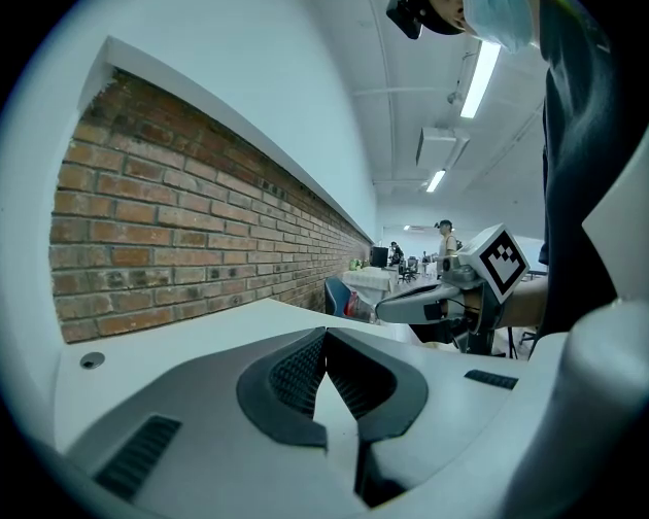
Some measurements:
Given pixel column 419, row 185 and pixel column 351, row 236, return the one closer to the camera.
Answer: pixel column 351, row 236
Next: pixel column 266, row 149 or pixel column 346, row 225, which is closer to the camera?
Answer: pixel column 266, row 149
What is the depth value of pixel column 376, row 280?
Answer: roughly 1.94 meters
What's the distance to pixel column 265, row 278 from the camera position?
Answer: roughly 0.77 meters
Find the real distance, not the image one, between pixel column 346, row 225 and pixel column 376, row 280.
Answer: roughly 0.85 meters
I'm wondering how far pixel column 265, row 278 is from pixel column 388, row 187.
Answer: roughly 4.32 meters
